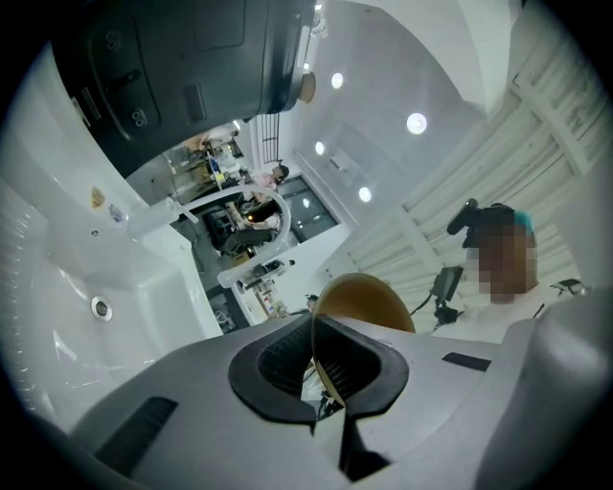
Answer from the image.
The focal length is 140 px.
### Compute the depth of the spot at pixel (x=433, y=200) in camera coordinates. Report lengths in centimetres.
130.3 cm

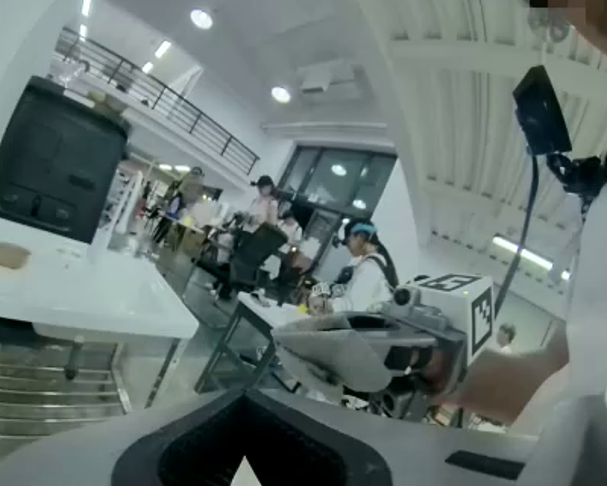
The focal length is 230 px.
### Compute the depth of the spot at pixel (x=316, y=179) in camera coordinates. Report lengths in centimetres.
603.8 cm

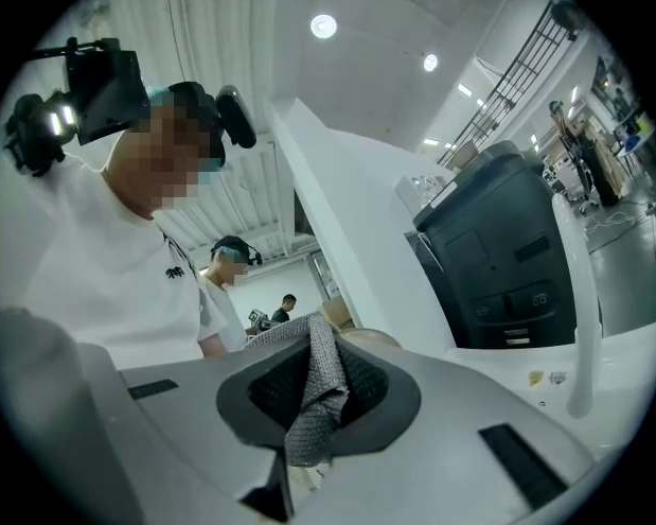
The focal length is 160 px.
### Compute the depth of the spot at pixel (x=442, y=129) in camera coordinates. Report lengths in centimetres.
272.6 cm

